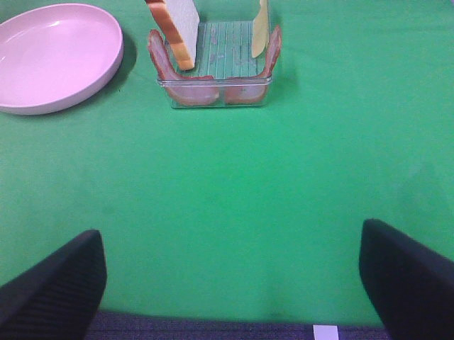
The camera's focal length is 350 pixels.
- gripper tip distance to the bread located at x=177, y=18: 37.6 centimetres.
